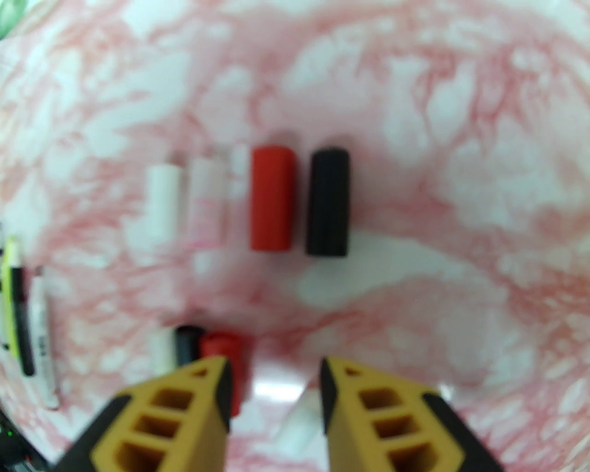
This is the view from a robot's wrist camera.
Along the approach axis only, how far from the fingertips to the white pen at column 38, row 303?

Estimated 2.3 in.

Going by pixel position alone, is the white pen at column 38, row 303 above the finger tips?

Yes.

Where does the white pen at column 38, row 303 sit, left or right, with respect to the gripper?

Looks like left.

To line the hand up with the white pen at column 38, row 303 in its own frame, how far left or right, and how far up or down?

You'd move 6.9 in to the left and 1.6 in down.

